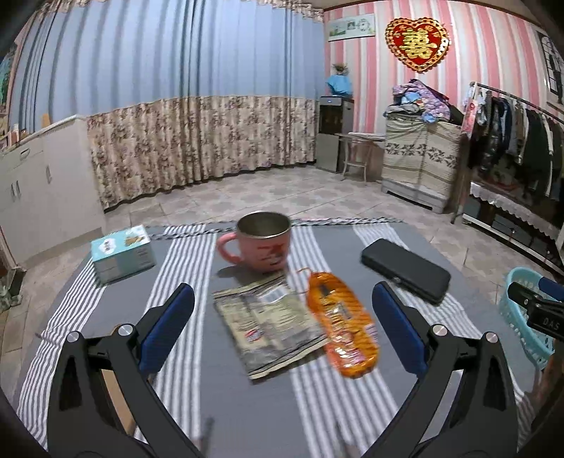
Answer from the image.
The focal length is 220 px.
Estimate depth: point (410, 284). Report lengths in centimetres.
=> About 26.5 centimetres
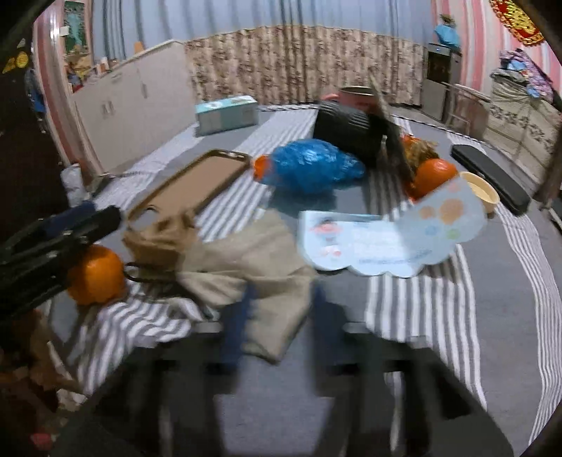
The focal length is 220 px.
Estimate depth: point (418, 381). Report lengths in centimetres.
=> About 4.5 centimetres
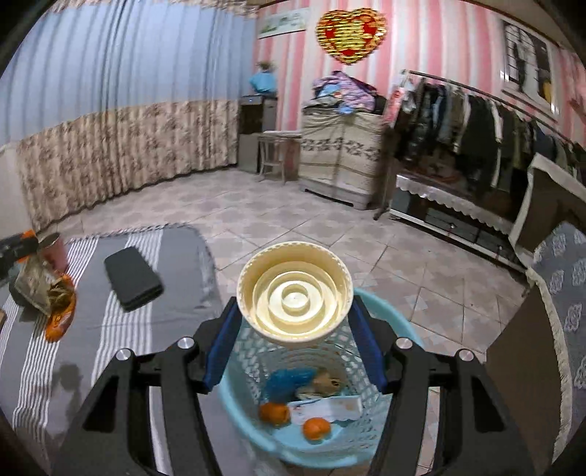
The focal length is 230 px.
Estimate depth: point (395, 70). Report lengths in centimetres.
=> About 158.4 centimetres
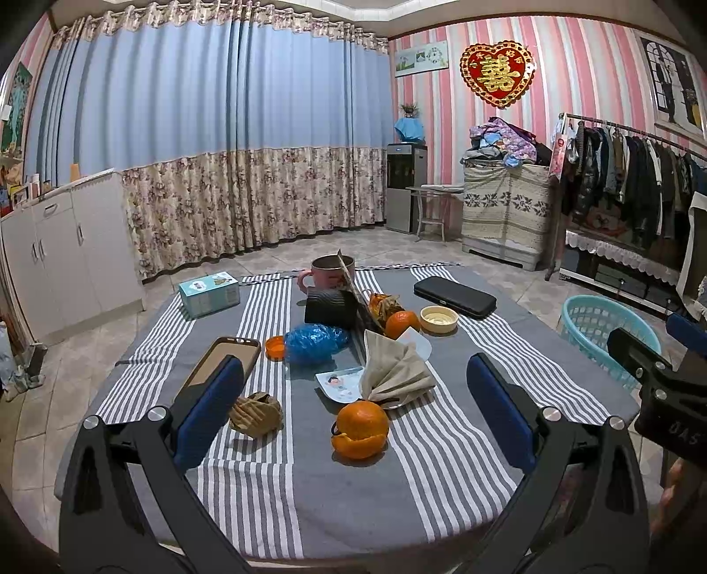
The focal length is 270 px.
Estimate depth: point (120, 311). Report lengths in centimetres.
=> About 132.0 centimetres
